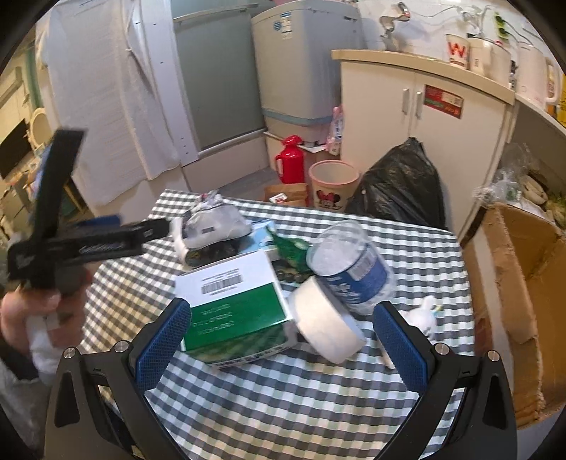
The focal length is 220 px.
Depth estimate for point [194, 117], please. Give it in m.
1.035
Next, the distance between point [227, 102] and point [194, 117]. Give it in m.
0.217
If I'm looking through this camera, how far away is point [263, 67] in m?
0.935
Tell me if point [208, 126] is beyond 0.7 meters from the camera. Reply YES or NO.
YES
